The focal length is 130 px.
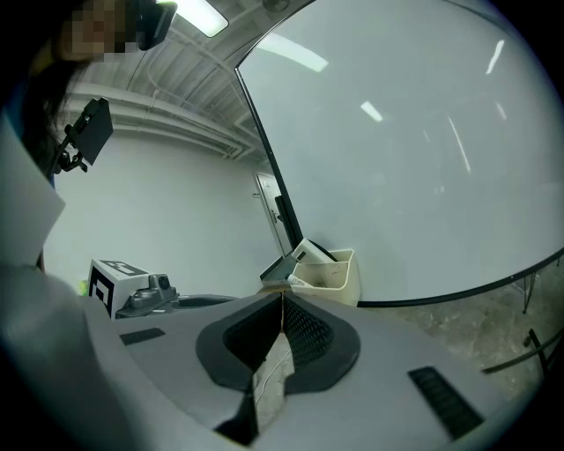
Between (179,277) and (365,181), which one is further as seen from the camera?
(179,277)

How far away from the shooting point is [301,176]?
28.9cm

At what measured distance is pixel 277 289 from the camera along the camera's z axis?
5.929 feet

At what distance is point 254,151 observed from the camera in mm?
2614

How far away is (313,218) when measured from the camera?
29.8 centimetres

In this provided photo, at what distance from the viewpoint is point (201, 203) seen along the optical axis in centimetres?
148.2

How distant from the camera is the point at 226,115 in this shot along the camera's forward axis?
153.9cm

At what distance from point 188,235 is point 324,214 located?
1.45 metres

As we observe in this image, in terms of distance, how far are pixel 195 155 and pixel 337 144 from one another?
204.6 cm

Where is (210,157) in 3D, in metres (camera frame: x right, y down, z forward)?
(-1.115, -1.070, 1.779)

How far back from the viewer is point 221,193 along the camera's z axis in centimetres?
182.1

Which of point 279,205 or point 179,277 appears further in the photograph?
point 179,277

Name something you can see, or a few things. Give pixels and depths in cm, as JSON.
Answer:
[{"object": "whiteboard", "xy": [397, 158], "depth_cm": 16.7}]

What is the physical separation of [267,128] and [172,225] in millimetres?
1344

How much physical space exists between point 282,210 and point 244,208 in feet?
6.44

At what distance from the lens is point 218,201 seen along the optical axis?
172.5 centimetres

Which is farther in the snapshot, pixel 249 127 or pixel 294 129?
pixel 249 127

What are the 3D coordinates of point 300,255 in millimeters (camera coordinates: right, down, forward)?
(39, 61, 277)
